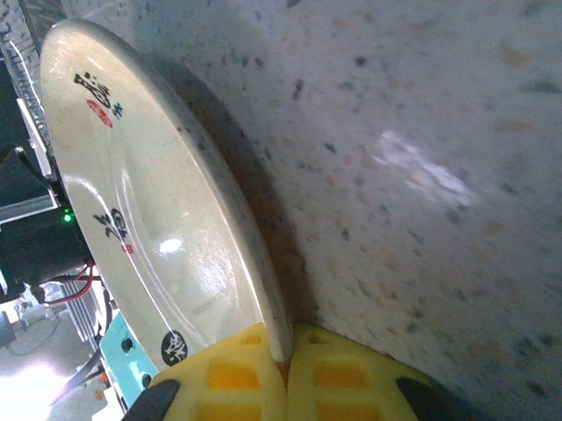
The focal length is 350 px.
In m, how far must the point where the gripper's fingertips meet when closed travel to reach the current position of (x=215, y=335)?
0.051

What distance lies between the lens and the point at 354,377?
68mm

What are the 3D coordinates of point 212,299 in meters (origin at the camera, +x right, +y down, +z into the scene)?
(-0.026, 0.032, 0.128)

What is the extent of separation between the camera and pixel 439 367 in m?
0.060

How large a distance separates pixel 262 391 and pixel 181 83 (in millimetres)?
83

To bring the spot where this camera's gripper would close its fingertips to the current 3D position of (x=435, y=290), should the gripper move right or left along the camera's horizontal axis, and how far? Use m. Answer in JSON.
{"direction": "right", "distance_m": 0.023}

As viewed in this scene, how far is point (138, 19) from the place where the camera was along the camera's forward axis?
4.16 inches

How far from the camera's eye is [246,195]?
0.091 m

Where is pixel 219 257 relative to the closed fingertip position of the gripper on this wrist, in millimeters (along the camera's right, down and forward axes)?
(-21, -21, 18)

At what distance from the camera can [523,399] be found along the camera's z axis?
5.0 cm

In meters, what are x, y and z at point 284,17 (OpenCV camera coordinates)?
(0.000, -0.035, 0.061)

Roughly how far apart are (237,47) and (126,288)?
15.1cm

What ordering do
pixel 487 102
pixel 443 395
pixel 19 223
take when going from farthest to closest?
pixel 19 223 → pixel 443 395 → pixel 487 102

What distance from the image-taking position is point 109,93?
116mm

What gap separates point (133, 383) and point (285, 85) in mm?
222

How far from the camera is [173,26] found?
0.298 feet

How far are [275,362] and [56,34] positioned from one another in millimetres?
106

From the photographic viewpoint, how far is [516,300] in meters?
0.046

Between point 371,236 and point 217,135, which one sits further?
point 217,135

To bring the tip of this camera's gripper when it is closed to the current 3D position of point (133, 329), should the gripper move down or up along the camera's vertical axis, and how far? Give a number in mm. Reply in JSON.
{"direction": "down", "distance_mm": 25}

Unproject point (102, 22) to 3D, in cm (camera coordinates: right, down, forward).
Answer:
(-6.9, -7.4, 13.1)

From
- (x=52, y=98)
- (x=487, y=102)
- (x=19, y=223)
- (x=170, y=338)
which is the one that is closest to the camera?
(x=487, y=102)

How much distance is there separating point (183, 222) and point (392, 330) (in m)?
0.083

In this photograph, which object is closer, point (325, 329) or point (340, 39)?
point (340, 39)

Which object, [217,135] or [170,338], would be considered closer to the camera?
[217,135]

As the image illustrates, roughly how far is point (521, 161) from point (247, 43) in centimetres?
5.5

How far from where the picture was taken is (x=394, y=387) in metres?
0.060
